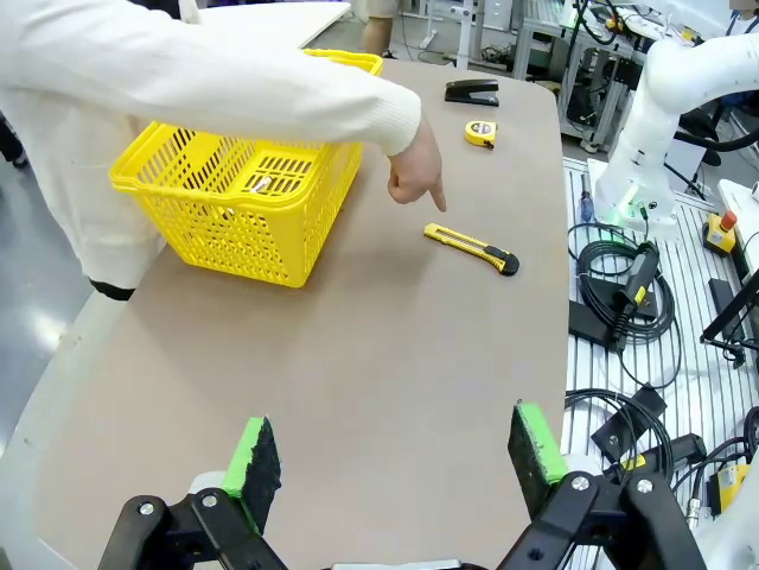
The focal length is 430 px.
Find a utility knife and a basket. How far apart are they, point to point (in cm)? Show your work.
Utility knife: at (472, 248), depth: about 58.9 cm
Basket: at (238, 202), depth: about 39.0 cm
Difference across the image: about 26.6 cm
Depth difference = 58.9 - 39.0 = 19.9 cm
Straight-line distance = sqrt(difference across the image^2 + depth difference^2) = sqrt(26.6^2 + 19.9^2) = 33.2 cm
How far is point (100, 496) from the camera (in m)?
0.383
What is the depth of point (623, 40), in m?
1.719
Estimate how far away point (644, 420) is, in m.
0.553
